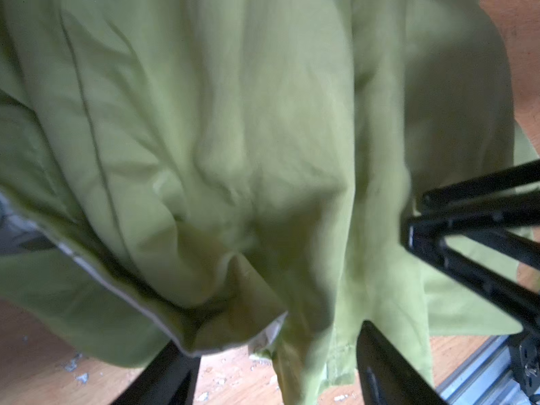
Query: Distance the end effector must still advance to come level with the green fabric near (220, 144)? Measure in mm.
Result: 39
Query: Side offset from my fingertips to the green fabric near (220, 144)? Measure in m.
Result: left 0.023
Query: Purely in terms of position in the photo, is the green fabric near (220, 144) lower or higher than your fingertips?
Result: higher
